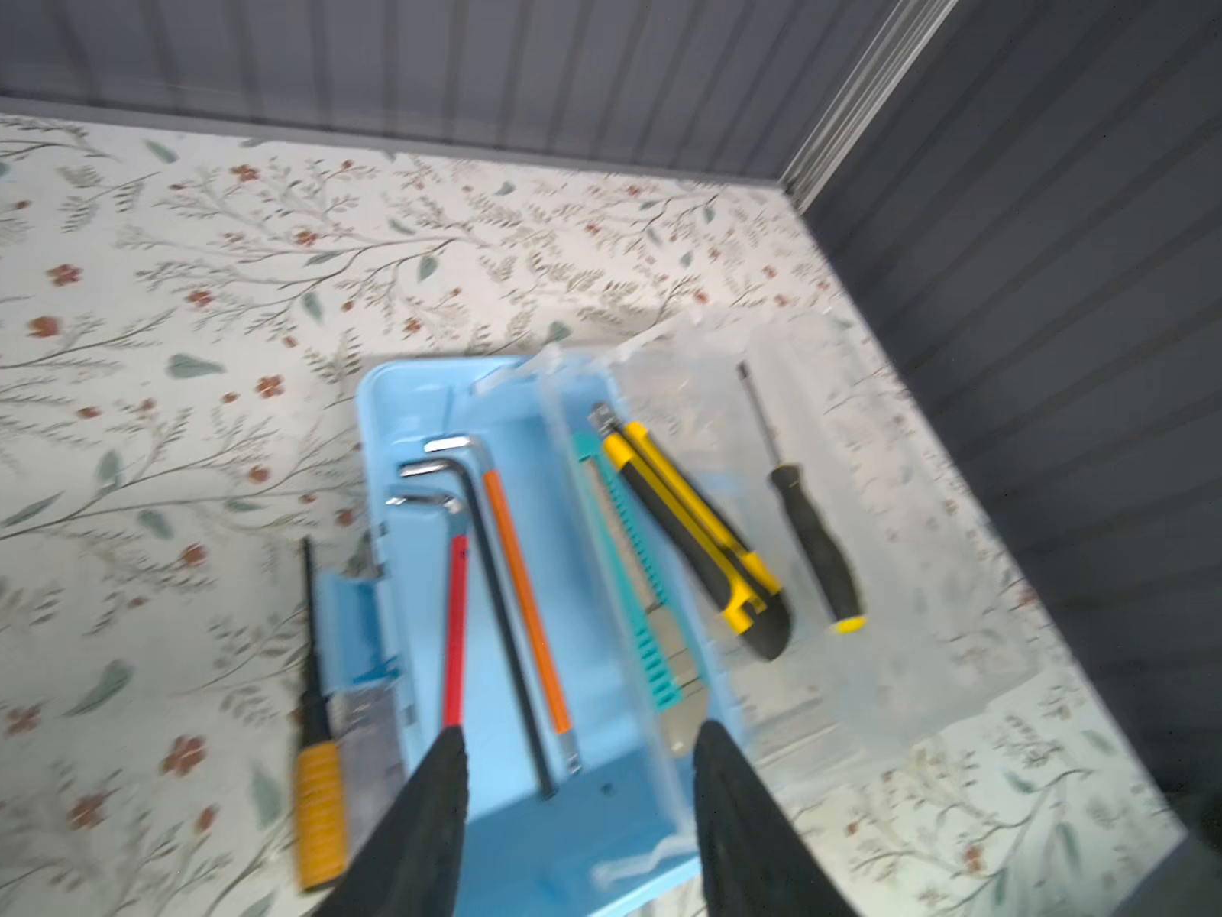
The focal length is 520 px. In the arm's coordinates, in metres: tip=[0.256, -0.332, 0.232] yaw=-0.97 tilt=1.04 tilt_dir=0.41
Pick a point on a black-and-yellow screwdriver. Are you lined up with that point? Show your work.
Black-and-yellow screwdriver: at (820, 549)
Spot straight below the gripper: (446, 783)
Offset right in the picture ≈ 0.155 m
Offset up in the picture ≈ 0.089 m
Picture right, in the arm's axes = (cos(yaw), sin(yaw)) = (cos(-0.97), sin(-0.97)) = (0.565, -0.825)
Picture up, in the arm's axes = (-sin(yaw), cos(yaw)) = (0.825, 0.565)
Move = offset right · picture right + offset up · picture up = 0.155 · (0.565, -0.825) + 0.089 · (0.825, 0.565) = (0.161, -0.078) m
Target = tip + move = (0.256, -0.332) + (0.161, -0.078) = (0.417, -0.410) m
Length of the move = √(0.161² + (-0.078)²) = 0.179 m
Lined up (within 0.02 m)? 0.179 ≥ 0.02, so no
